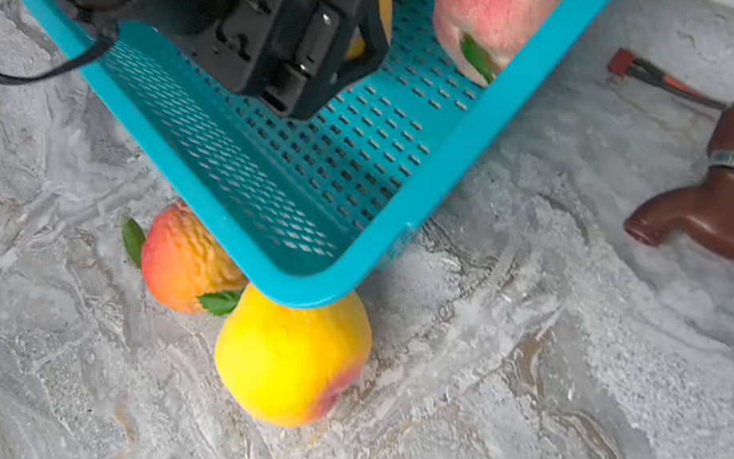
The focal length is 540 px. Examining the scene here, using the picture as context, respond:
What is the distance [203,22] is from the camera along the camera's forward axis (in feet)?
0.71

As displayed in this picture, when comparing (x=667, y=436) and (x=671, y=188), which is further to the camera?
(x=671, y=188)

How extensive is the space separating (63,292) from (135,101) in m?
0.19

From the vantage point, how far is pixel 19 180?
47.5cm

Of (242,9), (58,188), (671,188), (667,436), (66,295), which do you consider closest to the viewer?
(242,9)

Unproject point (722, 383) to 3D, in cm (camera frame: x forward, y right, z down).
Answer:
(26.2, 17.1, 6.8)

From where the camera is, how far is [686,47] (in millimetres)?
314

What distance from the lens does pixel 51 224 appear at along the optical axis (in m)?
0.44

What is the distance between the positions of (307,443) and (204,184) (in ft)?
0.50

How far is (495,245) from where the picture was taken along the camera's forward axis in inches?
12.53

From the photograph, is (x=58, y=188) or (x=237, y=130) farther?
(x=58, y=188)

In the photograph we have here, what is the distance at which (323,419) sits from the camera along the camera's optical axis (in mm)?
321

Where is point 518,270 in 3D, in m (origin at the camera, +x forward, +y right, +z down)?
(0.309, 0.086, 0.021)

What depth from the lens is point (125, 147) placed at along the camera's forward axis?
44.5cm

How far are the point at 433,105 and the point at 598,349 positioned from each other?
6.77 inches

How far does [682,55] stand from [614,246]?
11.7cm

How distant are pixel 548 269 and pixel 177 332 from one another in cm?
24.5

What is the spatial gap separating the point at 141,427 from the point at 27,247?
7.45 inches

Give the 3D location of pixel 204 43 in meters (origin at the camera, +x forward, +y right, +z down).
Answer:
(0.225, -0.069, -0.073)

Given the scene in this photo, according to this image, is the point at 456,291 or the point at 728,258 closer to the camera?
the point at 728,258

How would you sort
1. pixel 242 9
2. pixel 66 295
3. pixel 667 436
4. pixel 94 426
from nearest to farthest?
pixel 242 9, pixel 667 436, pixel 94 426, pixel 66 295

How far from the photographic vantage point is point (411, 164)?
1.145ft

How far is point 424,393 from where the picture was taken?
0.31m
